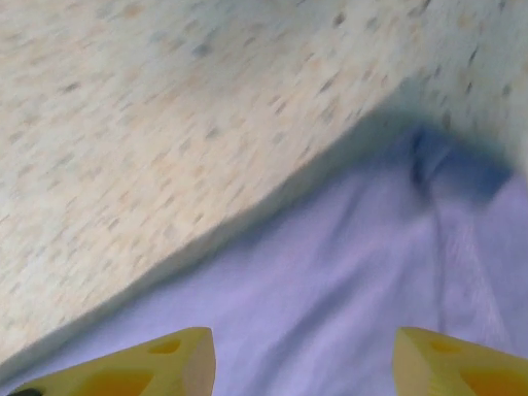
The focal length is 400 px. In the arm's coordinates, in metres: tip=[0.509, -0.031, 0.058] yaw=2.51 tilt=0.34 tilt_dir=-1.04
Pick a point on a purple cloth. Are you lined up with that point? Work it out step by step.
Purple cloth: at (420, 238)
Where the gripper would land: (346, 257)
Offset right in the image: about 0.024 m
Offset up in the image: about 0.010 m
Image right, in the arm's axes = (cos(yaw), sin(yaw)) = (cos(2.51), sin(2.51)) = (-0.807, 0.590)
Image up, in the arm's axes = (-sin(yaw), cos(yaw)) = (-0.590, -0.807)
Move = offset right * image right + offset up * image up = 0.024 * (-0.807, 0.590) + 0.010 * (-0.590, -0.807) = (-0.025, 0.006) m
Goal = tip + move = (0.509, -0.031) + (-0.025, 0.006) = (0.484, -0.025) m
Distance to move = sqrt((-0.025)^2 + 0.006^2) = 0.026 m
Lined up (within 0.02 m)? 0.026 >= 0.02, so no
